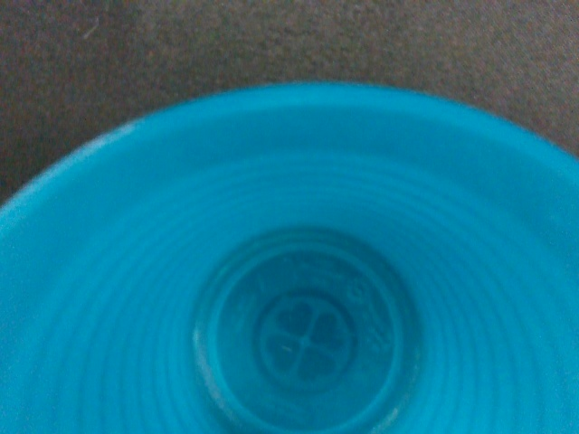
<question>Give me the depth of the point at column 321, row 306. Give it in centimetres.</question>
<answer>roughly 12.8 cm</answer>
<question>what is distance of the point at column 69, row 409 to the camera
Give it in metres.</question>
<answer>roughly 0.077 m</answer>
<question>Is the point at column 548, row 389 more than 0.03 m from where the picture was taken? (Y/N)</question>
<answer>Y</answer>
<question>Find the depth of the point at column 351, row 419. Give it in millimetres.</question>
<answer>roughly 126 mm</answer>
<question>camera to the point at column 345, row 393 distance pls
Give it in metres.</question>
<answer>roughly 0.127 m</answer>
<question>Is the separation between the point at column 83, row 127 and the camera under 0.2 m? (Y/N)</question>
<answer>Y</answer>
